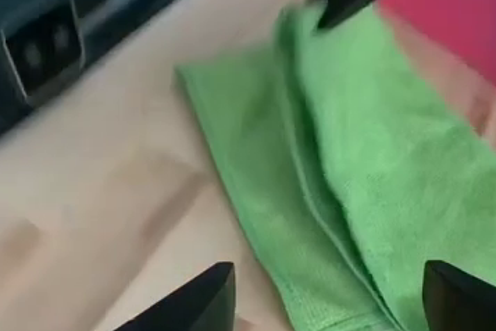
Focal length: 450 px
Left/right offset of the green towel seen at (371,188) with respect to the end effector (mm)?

right by 31 millimetres

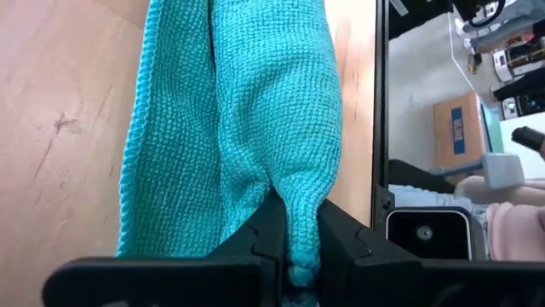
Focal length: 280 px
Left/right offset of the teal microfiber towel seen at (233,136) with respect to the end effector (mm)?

left by 26 millimetres

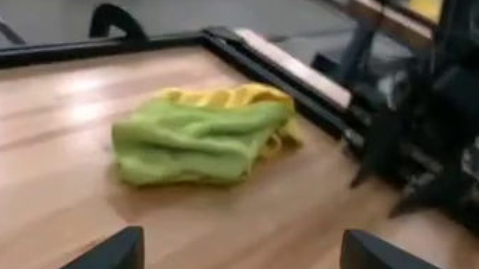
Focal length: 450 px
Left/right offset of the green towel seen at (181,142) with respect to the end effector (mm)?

left by 42 millimetres

